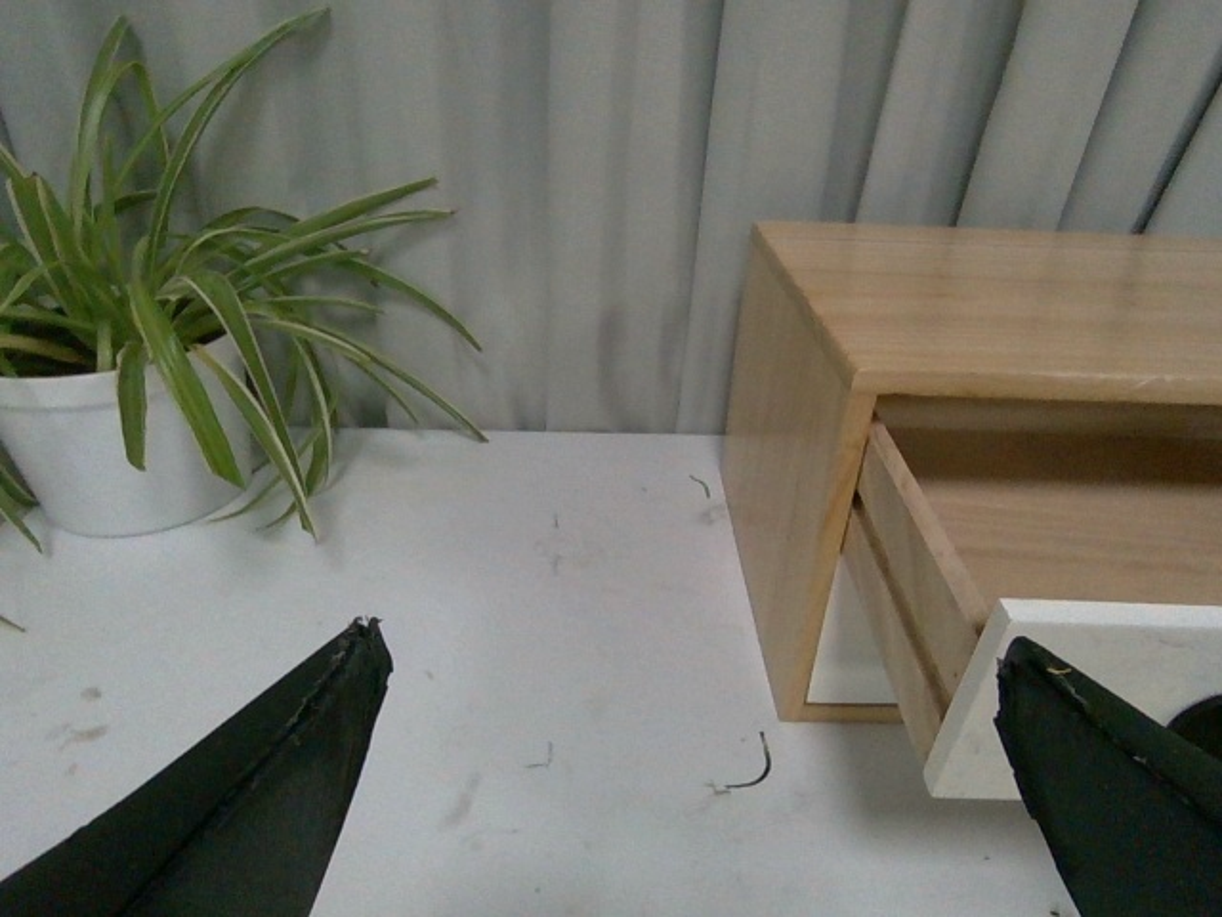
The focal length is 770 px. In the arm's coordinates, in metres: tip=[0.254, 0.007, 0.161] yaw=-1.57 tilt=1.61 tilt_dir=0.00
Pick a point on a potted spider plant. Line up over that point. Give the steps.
Potted spider plant: at (134, 381)
Going straight down, the gripper lands: below the image
Error right in the image ≈ -0.261 m
Error up in the image ≈ 0.304 m
Image right, in the arm's axes = (cos(yaw), sin(yaw)) = (cos(-1.57), sin(-1.57)) = (0.001, -1.000)
Image up, in the arm's axes = (-sin(yaw), cos(yaw)) = (1.000, 0.001)
Move = error right × image right + error up × image up = -0.261 × (0.001, -1.000) + 0.304 × (1.000, 0.001) = (0.304, 0.261) m
Target = tip + move = (0.254, 0.007) + (0.304, 0.261) = (0.558, 0.268) m
Length of the move = √(0.304² + 0.261²) = 0.401 m
Lined up before moving (within 0.02 m)? 0.401 ≥ 0.02, so no
